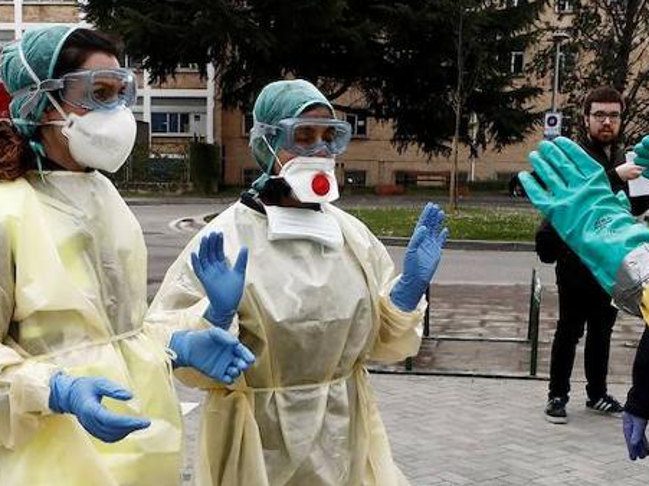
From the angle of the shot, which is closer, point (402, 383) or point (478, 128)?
point (402, 383)

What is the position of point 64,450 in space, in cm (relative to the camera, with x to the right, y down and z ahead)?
(-55, 44, 217)

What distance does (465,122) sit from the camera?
3222 cm

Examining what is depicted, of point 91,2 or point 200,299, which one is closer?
point 200,299

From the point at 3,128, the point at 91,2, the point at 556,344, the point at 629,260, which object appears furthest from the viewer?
the point at 91,2

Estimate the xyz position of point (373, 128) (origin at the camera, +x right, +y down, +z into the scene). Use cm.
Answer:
(205, -491, 4536)

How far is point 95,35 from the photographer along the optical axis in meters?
2.58

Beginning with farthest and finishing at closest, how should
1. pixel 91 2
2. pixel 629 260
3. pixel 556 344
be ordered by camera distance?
pixel 91 2 → pixel 556 344 → pixel 629 260

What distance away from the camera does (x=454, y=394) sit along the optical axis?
7941 mm

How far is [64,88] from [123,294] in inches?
20.2

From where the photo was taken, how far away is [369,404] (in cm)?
305

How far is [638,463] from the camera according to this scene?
20.1 ft

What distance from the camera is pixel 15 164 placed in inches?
94.5

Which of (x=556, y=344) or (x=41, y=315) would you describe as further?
(x=556, y=344)

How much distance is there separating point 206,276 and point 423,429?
461cm

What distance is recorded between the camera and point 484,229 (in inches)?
838

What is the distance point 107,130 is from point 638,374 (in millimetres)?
2446

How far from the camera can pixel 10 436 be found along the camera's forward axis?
6.91 feet

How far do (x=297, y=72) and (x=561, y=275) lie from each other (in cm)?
2386

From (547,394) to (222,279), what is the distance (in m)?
5.70

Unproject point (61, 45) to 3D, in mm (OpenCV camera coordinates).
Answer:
(-639, -479, 2509)

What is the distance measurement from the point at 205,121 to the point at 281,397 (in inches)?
1964

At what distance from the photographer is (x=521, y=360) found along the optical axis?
9.30 m
